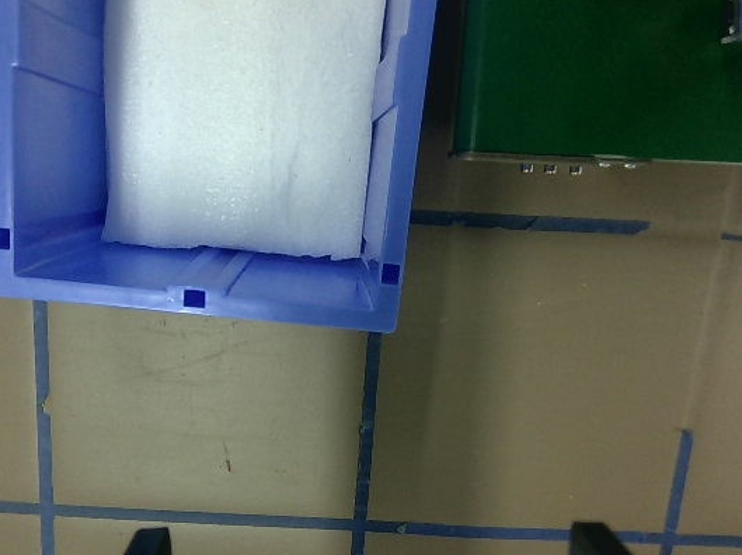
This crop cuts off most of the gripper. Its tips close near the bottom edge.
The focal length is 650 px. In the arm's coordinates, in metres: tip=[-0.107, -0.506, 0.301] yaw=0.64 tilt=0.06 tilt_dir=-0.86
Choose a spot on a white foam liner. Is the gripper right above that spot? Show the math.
White foam liner: at (243, 111)
Where the gripper would land: (333, 315)
Gap right in the picture ~ -0.054 m
Gap up in the picture ~ 0.136 m
Picture right, in the arm's axes = (cos(yaw), sin(yaw)) = (cos(0.64), sin(0.64)) = (0.802, 0.597)
Picture up, in the arm's axes = (-sin(yaw), cos(yaw)) = (-0.597, 0.802)
Move = gap right * picture right + gap up * picture up = -0.054 * (0.802, 0.597) + 0.136 * (-0.597, 0.802) = (-0.124, 0.077) m
Goal = tip + move = (-0.107, -0.506) + (-0.124, 0.077) = (-0.231, -0.429) m
Length of the move = sqrt((-0.124)**2 + 0.077**2) = 0.146 m
Lined up (within 0.02 m)? 0.146 >= 0.02, so no
